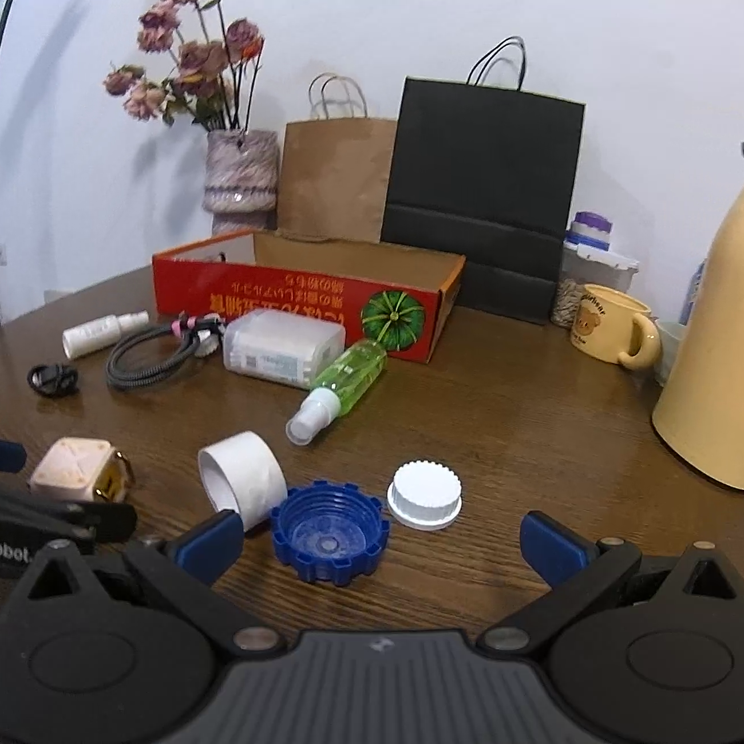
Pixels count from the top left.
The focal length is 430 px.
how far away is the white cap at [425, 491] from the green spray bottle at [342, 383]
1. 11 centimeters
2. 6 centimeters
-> 1
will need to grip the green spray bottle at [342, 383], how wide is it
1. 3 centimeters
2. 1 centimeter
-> 1
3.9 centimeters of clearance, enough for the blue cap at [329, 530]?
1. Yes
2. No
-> 2
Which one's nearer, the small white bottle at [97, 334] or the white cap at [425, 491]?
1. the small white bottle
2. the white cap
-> 2
